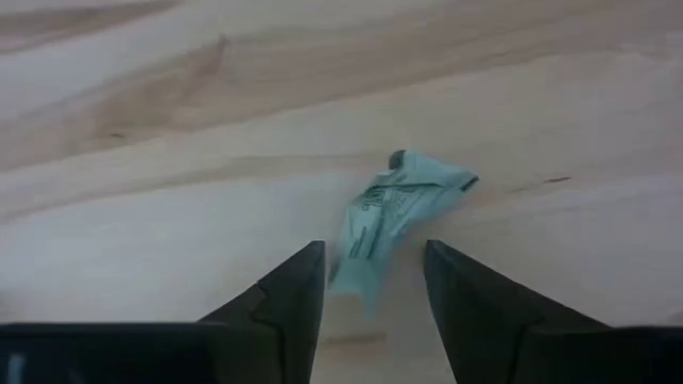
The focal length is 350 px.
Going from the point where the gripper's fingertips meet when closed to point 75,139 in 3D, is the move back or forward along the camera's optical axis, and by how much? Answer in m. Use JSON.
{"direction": "forward", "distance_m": 0.022}

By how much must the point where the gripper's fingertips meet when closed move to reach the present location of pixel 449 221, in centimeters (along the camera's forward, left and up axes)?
(0.4, -2.4, 1.0)

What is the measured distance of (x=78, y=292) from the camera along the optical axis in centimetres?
12.7

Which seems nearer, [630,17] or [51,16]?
[630,17]

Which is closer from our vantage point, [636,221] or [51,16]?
[636,221]

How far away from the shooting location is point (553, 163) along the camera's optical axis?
111 millimetres

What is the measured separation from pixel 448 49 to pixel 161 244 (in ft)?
0.399

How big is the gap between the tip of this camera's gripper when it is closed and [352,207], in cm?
1.7

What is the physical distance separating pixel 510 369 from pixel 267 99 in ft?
0.348

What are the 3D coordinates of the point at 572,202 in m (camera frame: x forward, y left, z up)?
(0.109, -0.073, -0.002)

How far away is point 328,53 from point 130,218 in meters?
0.093

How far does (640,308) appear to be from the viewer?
0.105 metres

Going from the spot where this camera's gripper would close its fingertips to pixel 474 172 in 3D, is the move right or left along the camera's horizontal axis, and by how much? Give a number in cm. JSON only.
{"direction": "right", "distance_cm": 3.2}

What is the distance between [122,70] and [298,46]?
0.225 feet

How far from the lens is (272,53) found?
0.406ft

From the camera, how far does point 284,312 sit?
6.2cm

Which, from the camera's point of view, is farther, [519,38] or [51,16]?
[51,16]

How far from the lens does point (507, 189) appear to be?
0.112 metres

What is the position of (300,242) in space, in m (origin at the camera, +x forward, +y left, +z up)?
(0.118, 0.015, -0.016)

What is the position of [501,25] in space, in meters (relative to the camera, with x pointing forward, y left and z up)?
(0.115, -0.053, 0.057)

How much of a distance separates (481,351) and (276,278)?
0.046 meters

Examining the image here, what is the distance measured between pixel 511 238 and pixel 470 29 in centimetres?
7.1

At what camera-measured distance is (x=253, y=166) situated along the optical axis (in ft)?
0.401

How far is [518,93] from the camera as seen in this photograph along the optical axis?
0.113 m

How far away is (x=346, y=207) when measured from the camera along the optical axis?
118mm
